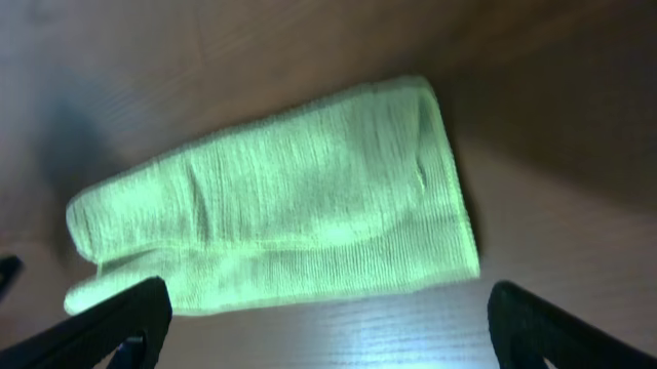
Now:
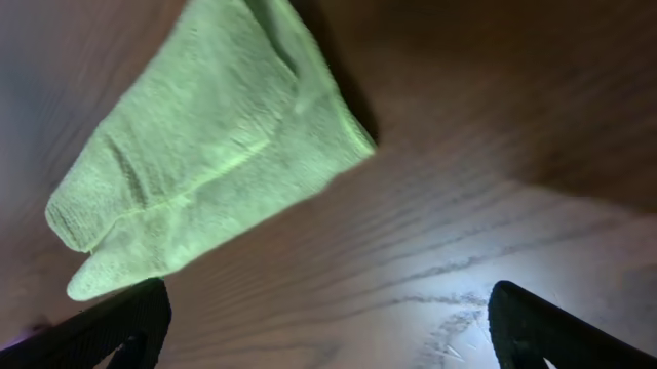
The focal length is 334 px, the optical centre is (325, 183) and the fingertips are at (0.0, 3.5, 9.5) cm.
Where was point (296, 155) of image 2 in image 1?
[403, 256]
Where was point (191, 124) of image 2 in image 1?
[297, 191]
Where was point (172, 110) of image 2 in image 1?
[282, 171]
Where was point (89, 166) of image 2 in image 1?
[151, 185]
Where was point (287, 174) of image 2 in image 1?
[388, 269]
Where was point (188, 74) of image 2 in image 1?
[319, 151]
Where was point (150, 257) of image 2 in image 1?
[187, 296]
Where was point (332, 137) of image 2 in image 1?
[449, 256]
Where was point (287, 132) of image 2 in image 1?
[401, 233]
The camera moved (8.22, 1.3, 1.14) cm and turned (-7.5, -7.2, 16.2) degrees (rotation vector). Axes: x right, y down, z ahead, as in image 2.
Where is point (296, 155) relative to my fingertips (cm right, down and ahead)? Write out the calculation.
In image 1: (403, 256)
Lens distortion: small
With the camera's turn undone = (403, 256) rotated by (7.5, 7.2, -16.2) degrees = (459, 183)
Shift in x = 459 − 296 = 163 px
Pixels from centre = 459 − 325 = 134 px
Depth = (focal length × move right − pixels from centre × move ahead) / shift = (334 × 8.22 − 134 × 1.14) / 163 = (2745.48 − 152.76) / 163 = 2592.72 / 163 = 15.9 cm
Right of the camera = (x − centre x) × depth / focal length = (296 − 325) × 15.9 / 334 = -1.4 cm
Down from the camera = (y − centre y) × depth / focal length = (155 − 183) × 15.9 / 334 = -1.3 cm
Offset = (right, down, depth) − fingertips = (-1.4, -1.3, 15.9) − (0.0, 3.5, 9.5) = (-1.4, -4.8, 6.4) cm
Would the fingertips close on that exact spot? no
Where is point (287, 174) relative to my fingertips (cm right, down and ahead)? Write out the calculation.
In image 1: (388, 269)
Lens distortion: small
With the camera's turn undone = (388, 269) rotated by (7.5, 7.2, -16.2) degrees = (446, 199)
Shift in x = 446 − 287 = 159 px
Pixels from centre = 446 − 325 = 121 px
Depth = (focal length × move right − pixels from centre × move ahead) / shift = (334 × 8.22 − 121 × 1.14) / 159 = (2745.48 − 137.94) / 159 = 2607.54 / 159 = 16.4 cm
Right of the camera = (x − centre x) × depth / focal length = (287 − 325) × 16.4 / 334 = -1.9 cm
Down from the camera = (y − centre y) × depth / focal length = (174 − 183) × 16.4 / 334 = -0.4 cm
Offset = (right, down, depth) − fingertips = (-1.9, -0.4, 16.4) − (0.0, 3.5, 9.5) = (-1.9, -3.9, 6.9) cm
Would the fingertips close on that exact spot? no
